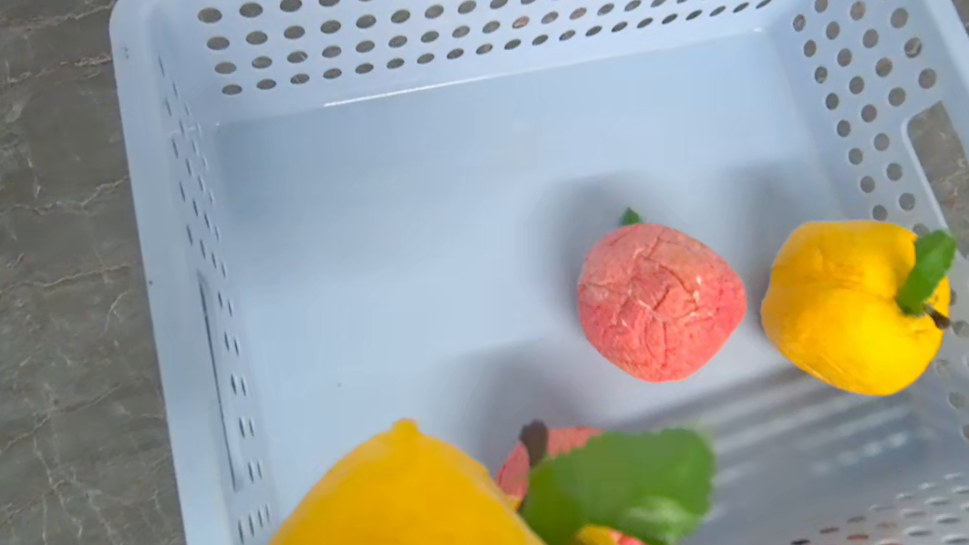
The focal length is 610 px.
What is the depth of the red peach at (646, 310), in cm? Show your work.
True span ≈ 5.8 cm
Edge pixels: (607, 359), (701, 242)
Apparent span = sqrt((701 - 607)^2 + (359 - 242)^2) = 150 px
Distance = focal length * true span / apparent span = 610 * 5.8 / 150 = 23.6 cm
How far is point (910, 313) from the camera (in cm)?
25.0
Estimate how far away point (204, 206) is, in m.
0.239
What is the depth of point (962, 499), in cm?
25.4
